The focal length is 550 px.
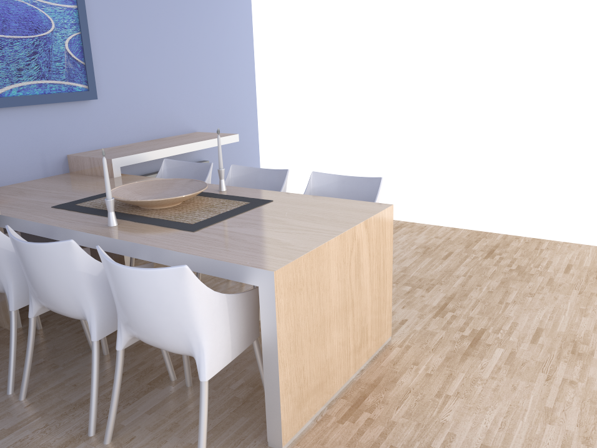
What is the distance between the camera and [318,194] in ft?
10.4

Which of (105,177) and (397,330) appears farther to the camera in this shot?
(397,330)

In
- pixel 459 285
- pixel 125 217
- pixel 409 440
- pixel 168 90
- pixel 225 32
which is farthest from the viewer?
pixel 225 32

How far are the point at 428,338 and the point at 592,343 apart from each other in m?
0.80

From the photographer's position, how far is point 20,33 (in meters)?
3.32

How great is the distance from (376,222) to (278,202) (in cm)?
54

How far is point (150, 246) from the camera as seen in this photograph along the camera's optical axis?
217 centimetres

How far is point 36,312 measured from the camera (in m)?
2.40

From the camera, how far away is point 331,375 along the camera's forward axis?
7.66 ft

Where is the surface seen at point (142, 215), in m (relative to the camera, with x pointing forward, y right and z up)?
(2.61, -0.74, 0.04)

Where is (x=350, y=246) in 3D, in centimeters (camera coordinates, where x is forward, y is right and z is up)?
(233, 22, -9)

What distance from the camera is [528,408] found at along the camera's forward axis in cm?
227

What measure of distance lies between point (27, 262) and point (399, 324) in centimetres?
187

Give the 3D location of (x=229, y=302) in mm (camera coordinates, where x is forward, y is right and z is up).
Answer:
(1938, -242, -273)

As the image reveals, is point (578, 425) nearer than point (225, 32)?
Yes

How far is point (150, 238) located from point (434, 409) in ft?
4.46

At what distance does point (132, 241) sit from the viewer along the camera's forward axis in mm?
2241

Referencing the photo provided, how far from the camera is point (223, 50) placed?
496 cm

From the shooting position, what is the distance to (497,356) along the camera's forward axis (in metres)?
2.67

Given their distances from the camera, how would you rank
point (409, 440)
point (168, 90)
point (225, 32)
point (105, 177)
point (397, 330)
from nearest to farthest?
1. point (409, 440)
2. point (105, 177)
3. point (397, 330)
4. point (168, 90)
5. point (225, 32)

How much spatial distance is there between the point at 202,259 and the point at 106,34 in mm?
2591

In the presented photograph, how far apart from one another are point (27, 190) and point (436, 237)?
2973 mm

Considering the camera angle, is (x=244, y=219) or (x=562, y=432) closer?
(x=562, y=432)
